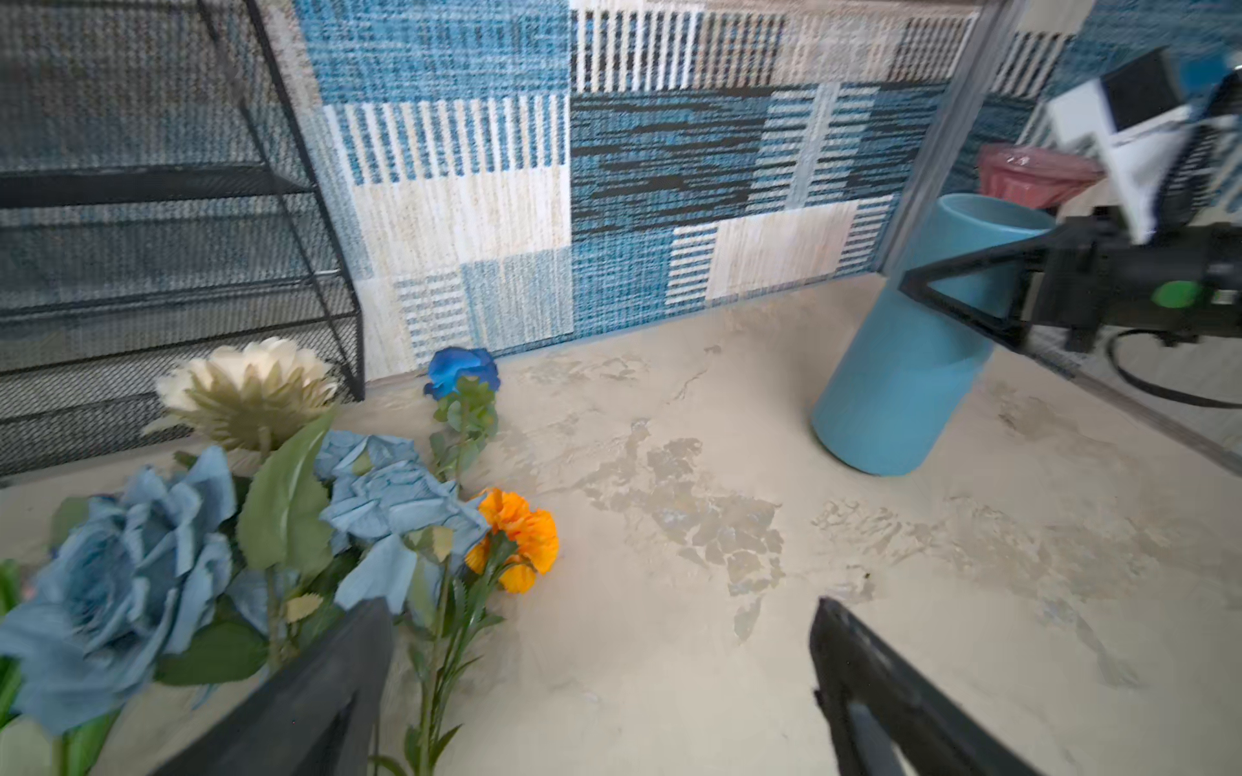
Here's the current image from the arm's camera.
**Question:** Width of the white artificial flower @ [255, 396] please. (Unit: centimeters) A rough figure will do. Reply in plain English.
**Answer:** It's about 6 centimeters across.

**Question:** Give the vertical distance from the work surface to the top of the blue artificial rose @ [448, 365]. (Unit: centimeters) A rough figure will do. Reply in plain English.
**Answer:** It reaches 7 centimeters.

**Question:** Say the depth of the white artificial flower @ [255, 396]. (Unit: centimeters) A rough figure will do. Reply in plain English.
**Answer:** About 27 centimeters from the camera.

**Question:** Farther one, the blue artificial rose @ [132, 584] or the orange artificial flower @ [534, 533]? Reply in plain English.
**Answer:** The orange artificial flower is farther.

